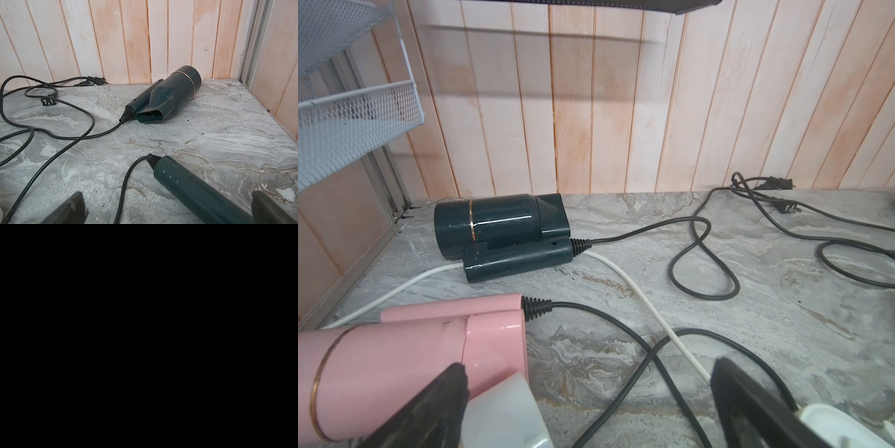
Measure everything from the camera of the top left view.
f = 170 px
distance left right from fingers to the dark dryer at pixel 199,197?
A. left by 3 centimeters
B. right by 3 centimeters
B. right by 3 centimeters
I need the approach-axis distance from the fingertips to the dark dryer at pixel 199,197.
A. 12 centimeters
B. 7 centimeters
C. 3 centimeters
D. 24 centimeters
B. 7 centimeters
